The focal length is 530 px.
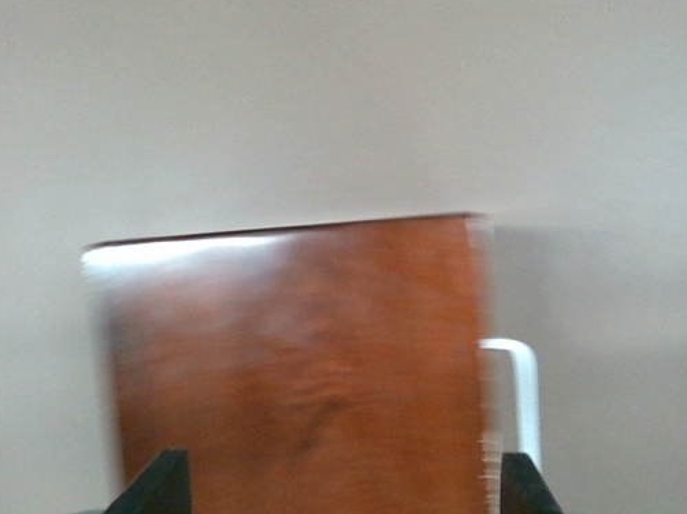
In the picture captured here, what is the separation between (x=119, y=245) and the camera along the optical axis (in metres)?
0.36

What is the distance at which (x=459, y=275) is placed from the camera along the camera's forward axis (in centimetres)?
32.7

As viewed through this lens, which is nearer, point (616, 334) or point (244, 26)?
point (616, 334)

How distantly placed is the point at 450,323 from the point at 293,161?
297 millimetres

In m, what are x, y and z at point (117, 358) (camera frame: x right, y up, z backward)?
(-0.152, -0.069, -0.365)

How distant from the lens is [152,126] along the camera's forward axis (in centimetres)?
58.5

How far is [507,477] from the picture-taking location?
136mm

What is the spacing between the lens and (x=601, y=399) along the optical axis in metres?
0.52

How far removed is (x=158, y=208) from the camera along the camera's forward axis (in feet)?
1.92

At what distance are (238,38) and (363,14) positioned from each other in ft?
0.43

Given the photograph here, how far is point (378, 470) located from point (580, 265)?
0.31m

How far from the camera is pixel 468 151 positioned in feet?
1.75

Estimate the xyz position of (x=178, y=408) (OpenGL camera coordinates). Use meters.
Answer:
(-0.110, -0.102, -0.358)

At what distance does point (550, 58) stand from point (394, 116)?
0.16 metres

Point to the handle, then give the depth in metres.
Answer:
(528,401), 0.526 metres

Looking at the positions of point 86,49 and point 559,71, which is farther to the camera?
point 86,49

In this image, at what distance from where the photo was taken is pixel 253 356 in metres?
0.35
